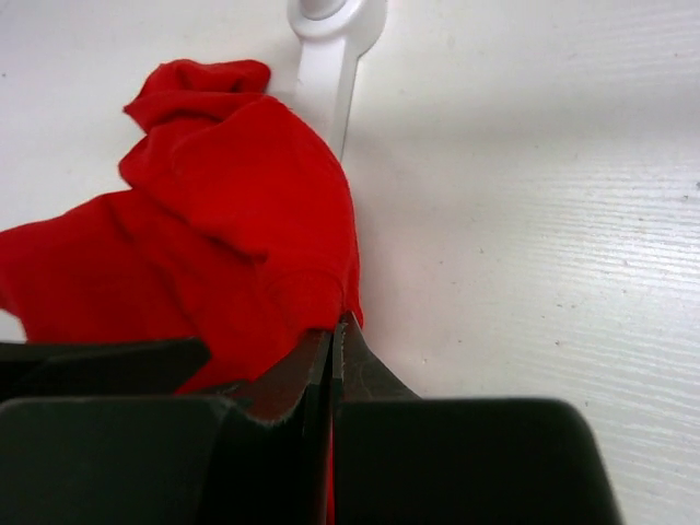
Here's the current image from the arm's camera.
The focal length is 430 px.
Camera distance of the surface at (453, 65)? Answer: 0.244 meters.
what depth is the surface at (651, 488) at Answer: 0.176 meters.
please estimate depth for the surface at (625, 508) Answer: 0.179 meters.
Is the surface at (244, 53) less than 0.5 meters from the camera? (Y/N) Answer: Y.
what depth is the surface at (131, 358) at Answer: 0.168 meters.
